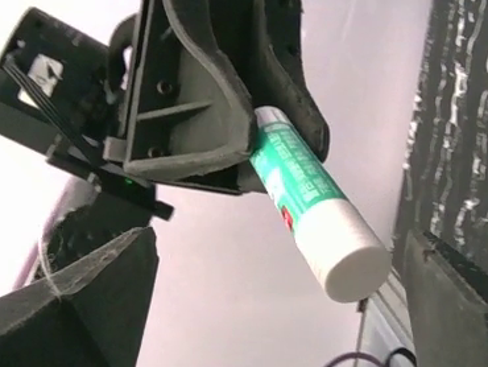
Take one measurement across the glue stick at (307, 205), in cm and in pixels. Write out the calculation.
Real span ≈ 1.9 cm
Edges: (283, 222), (337, 186)
Apparent span = √((337 - 283)² + (222 - 186)²) = 65 px
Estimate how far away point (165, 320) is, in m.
0.757
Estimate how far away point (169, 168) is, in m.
0.221
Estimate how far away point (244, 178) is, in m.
0.254
